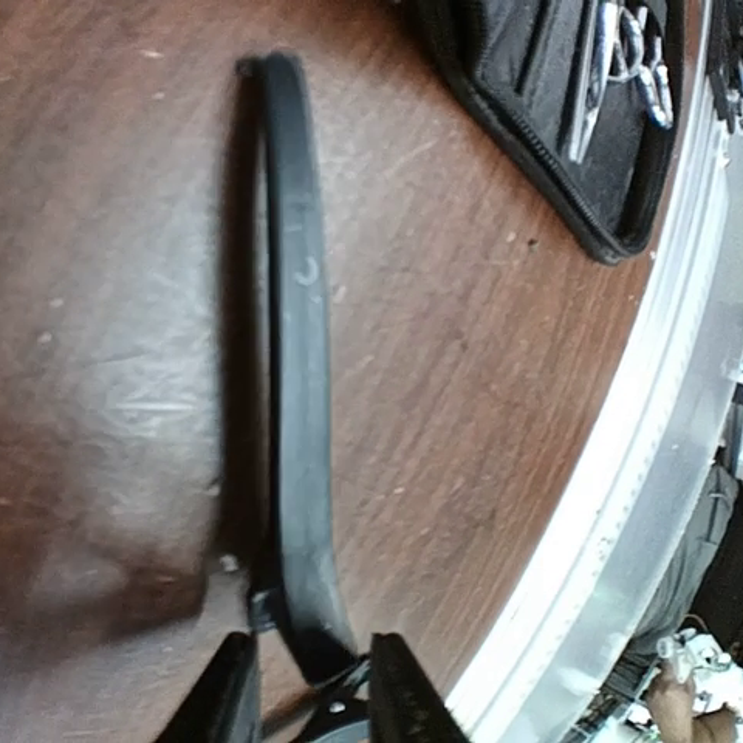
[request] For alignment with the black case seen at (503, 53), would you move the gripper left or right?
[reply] Right
